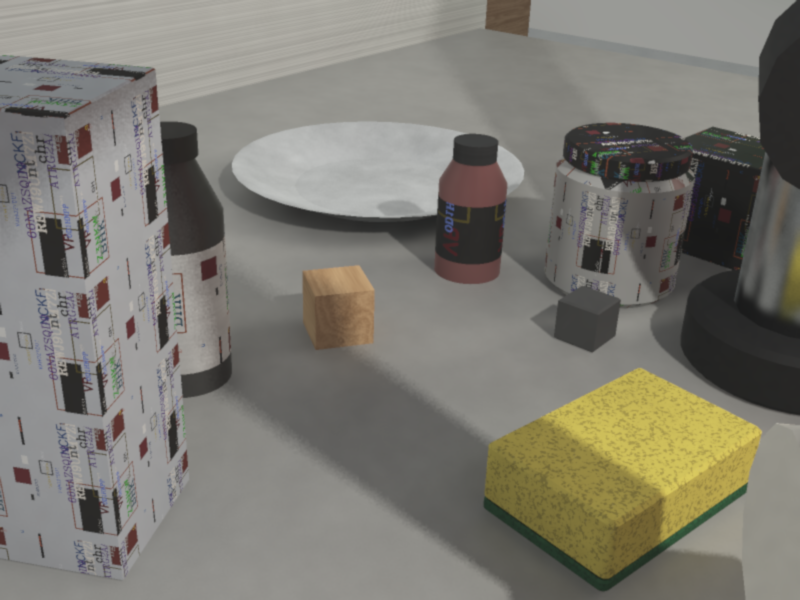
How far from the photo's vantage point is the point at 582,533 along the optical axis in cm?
40.1

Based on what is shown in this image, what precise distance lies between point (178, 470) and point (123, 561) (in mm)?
57

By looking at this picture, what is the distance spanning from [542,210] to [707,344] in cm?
27.1

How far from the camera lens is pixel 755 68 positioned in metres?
4.818

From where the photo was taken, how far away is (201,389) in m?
0.527

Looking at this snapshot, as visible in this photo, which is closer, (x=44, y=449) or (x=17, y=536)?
(x=44, y=449)

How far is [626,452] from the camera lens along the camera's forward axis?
430mm

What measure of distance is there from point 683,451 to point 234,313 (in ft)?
0.994

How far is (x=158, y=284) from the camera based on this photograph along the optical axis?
1.309 feet

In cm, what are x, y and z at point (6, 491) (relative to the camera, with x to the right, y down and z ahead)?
(-16.0, 7.8, 39.1)

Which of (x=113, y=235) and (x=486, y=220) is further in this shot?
(x=486, y=220)

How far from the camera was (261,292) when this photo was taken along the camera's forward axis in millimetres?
644

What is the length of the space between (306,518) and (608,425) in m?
0.146

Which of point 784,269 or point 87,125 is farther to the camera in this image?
point 784,269

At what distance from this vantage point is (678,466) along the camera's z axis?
422mm

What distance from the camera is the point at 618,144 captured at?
0.618 meters

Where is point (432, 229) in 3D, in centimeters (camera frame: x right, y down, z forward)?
(2.5, -5.5, 75.1)
